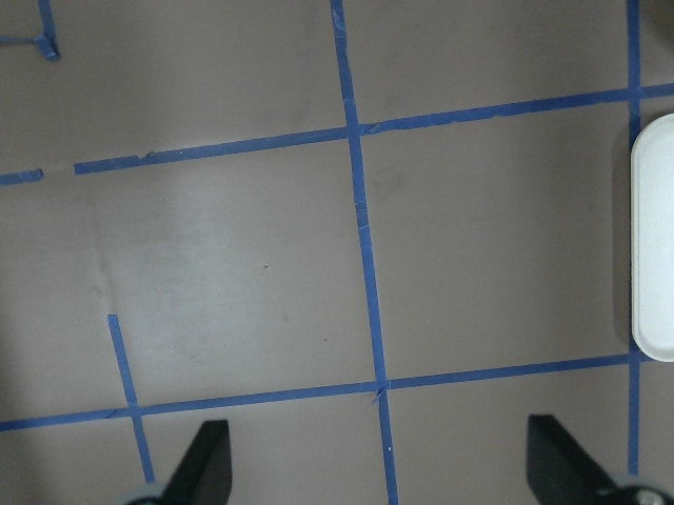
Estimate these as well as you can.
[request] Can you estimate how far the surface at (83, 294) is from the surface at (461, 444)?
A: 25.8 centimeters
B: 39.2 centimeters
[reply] B
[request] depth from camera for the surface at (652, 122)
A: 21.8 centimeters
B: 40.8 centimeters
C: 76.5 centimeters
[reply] B
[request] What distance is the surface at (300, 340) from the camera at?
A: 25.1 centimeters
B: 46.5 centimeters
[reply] B
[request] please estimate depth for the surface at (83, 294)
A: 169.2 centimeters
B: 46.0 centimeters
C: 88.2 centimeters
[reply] B
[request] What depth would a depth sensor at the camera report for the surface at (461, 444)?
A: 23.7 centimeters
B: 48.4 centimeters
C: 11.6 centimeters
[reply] B
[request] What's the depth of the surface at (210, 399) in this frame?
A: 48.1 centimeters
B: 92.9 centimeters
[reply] A
